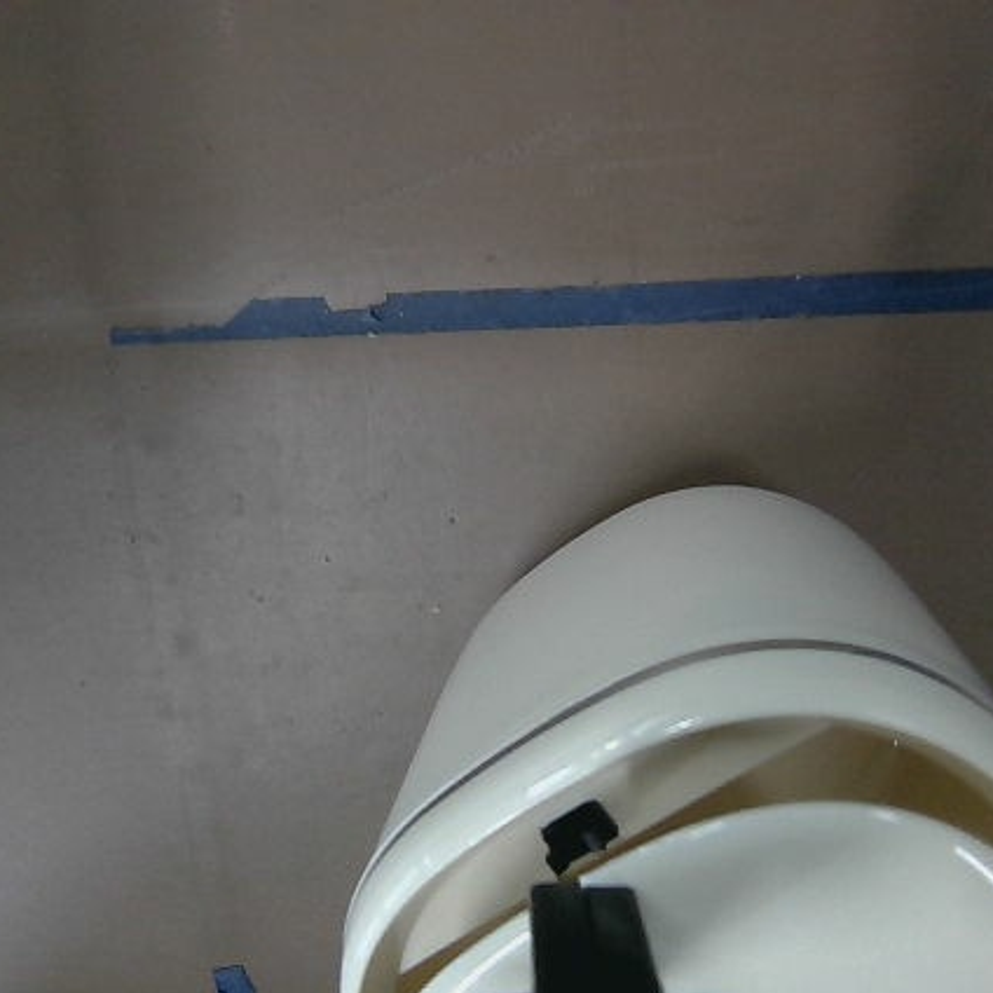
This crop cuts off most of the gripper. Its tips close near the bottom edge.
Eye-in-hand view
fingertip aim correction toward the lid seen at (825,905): 0.038 m to the right, 0.004 m up
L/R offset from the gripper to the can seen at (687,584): 0.024 m to the right
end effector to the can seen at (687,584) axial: 0.055 m
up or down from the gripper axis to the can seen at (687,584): up
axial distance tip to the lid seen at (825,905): 0.009 m
